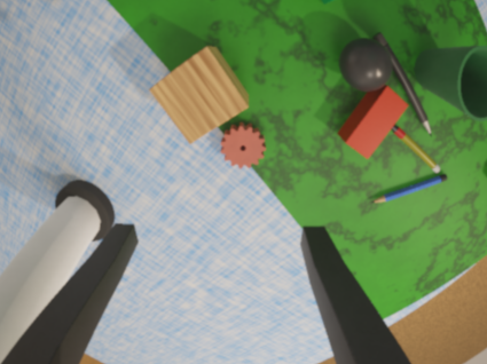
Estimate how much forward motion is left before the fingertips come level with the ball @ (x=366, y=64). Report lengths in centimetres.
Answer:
15.2 centimetres
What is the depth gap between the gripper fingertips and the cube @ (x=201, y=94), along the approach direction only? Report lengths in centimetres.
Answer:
14.5 centimetres
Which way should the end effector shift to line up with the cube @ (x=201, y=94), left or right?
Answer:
left
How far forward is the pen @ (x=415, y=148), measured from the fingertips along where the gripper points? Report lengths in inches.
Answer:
7.6 inches
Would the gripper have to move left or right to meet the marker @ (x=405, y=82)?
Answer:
right
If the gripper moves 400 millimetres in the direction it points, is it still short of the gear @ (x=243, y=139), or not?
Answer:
no
